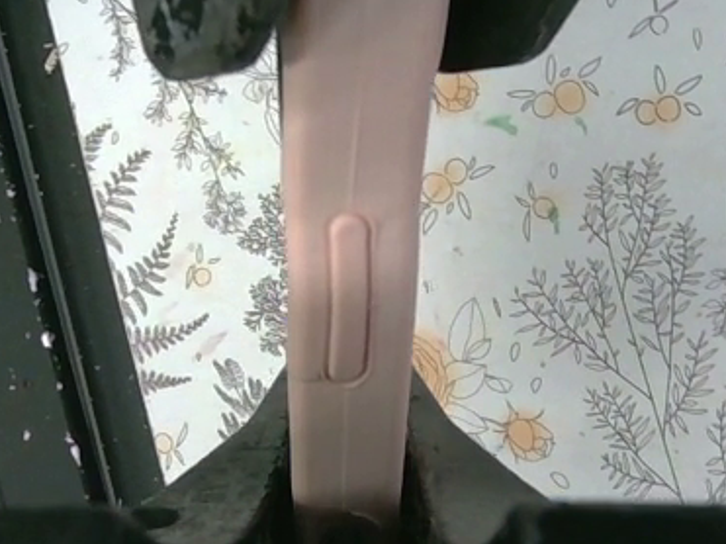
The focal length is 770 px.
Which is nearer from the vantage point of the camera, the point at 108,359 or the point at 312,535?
the point at 312,535

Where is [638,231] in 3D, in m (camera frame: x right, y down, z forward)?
(0.106, -0.015, 0.294)

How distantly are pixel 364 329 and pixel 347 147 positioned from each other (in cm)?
1.8

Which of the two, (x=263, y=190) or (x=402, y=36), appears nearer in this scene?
(x=402, y=36)

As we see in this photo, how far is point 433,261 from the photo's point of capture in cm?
30.4

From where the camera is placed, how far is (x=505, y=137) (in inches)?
11.70

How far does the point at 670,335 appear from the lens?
0.295 m

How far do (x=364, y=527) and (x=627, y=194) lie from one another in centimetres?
24.0

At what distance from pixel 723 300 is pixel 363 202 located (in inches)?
10.46

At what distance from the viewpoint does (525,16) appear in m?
0.063

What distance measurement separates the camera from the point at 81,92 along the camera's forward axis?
0.316m

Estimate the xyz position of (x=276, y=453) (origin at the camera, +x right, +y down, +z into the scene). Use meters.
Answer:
(-0.011, 0.022, 0.095)

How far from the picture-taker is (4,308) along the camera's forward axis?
0.327m

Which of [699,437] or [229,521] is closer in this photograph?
[229,521]

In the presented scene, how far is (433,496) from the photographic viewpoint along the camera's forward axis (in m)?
0.080

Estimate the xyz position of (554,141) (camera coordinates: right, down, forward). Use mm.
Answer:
(74, -50, 295)

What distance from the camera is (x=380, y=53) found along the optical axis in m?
0.059

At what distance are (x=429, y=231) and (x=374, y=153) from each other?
0.242 metres

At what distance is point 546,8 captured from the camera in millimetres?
63

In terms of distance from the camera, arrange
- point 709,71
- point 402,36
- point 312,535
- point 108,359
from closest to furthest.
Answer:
point 402,36 < point 312,535 < point 709,71 < point 108,359

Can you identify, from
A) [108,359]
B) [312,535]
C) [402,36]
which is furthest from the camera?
[108,359]

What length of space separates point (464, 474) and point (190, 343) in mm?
245
